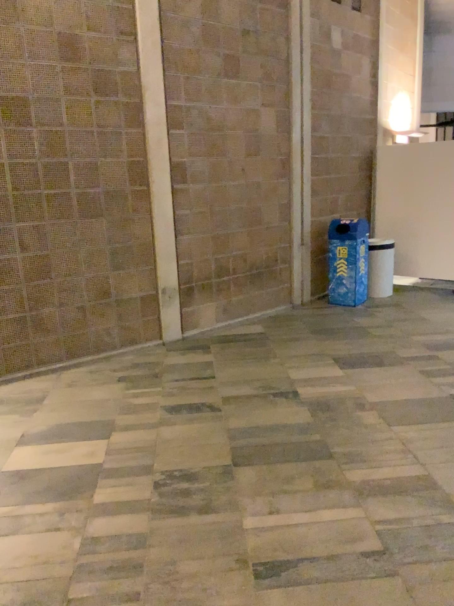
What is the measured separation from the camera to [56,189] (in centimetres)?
427

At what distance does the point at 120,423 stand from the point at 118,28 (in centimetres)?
330

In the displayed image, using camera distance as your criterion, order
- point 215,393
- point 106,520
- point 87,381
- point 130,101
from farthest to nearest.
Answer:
point 130,101 > point 87,381 > point 215,393 > point 106,520

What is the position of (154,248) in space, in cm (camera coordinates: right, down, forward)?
(-69, -46, 482)

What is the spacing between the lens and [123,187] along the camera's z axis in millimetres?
4613

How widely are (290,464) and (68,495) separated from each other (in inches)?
48.6

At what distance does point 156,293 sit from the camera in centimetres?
493

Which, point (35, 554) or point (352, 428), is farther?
point (352, 428)

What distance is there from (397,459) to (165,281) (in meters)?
2.83

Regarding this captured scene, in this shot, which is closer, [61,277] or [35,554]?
[35,554]

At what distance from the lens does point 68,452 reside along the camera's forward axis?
3.11 m

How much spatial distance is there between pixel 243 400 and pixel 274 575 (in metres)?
1.70

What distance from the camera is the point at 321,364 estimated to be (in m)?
4.33

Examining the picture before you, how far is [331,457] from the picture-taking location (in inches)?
115

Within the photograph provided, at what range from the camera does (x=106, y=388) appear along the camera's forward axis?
4055mm

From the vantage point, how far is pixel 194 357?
465 cm

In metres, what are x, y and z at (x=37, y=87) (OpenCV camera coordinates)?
(-1.52, -1.68, 4.04)

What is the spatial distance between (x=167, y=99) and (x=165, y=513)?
3.70 meters

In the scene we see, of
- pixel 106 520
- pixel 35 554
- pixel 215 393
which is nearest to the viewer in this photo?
pixel 35 554

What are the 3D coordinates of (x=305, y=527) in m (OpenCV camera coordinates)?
(0.37, 1.08, 2.35)

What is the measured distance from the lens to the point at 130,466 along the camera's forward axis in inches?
115

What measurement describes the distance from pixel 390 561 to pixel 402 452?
88cm

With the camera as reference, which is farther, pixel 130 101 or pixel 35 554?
pixel 130 101
